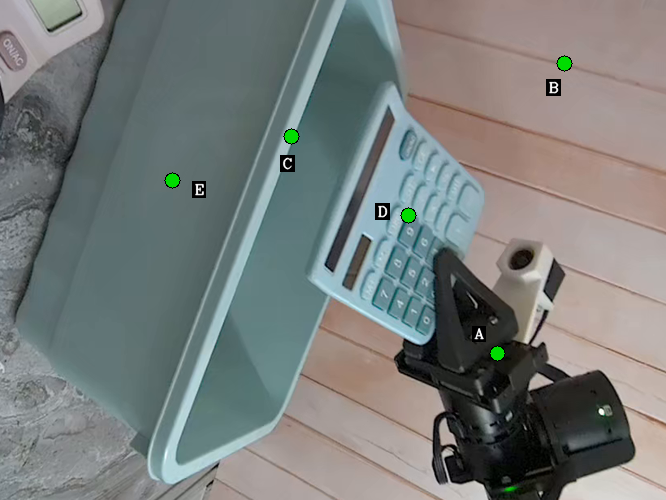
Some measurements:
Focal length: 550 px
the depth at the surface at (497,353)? About 0.417m.
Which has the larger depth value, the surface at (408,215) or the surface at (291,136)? Looks like the surface at (408,215).
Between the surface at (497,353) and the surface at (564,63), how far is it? Around 0.385m, point to point.
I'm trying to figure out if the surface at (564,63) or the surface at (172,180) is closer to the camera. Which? It's the surface at (172,180).
